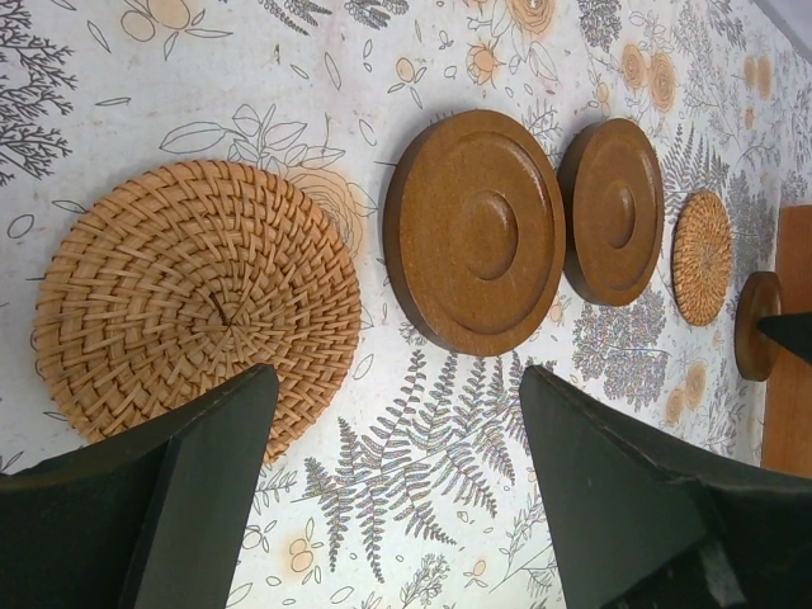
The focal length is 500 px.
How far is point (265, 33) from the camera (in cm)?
16.1
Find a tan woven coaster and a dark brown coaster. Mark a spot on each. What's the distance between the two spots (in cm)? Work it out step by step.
Tan woven coaster: pixel (204, 272), depth ≈ 14.9 cm
Dark brown coaster: pixel (759, 301), depth ≈ 47.0 cm
Gap across the image ≈ 39.9 cm
Depth gap = 47.0 − 14.9 = 32.1 cm
Total distance = √(gap across the image² + depth gap²) = √(39.9² + 32.1²) = 51.2 cm
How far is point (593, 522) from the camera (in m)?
0.092
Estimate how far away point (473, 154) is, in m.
0.213
